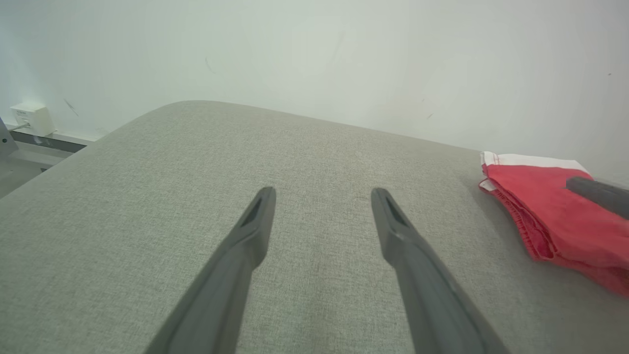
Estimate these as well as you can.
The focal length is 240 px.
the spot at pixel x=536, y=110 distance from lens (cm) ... 58.6
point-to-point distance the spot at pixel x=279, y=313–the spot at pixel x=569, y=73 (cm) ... 81.0
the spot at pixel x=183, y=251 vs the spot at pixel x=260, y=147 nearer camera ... spot at pixel x=183, y=251
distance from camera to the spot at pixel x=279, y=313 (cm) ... 16.7
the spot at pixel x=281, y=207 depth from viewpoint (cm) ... 23.8
